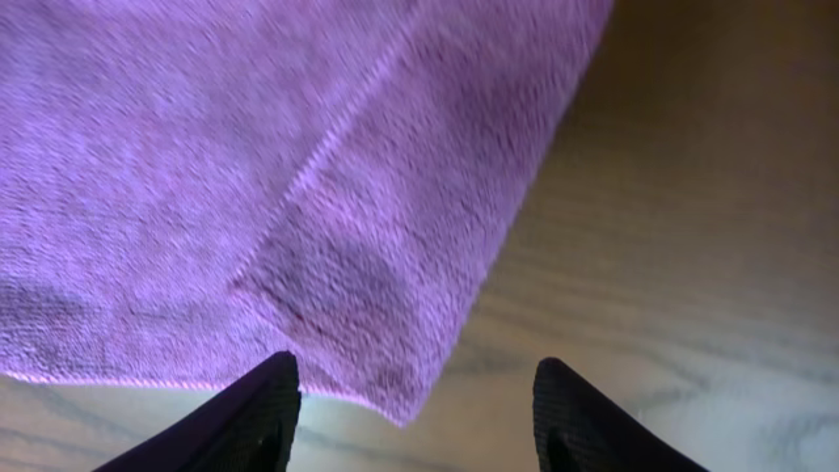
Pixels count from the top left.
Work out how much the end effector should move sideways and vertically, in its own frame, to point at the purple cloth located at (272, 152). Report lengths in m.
left: 0.050; up: 0.036
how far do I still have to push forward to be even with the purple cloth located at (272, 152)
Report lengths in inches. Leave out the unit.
2.9
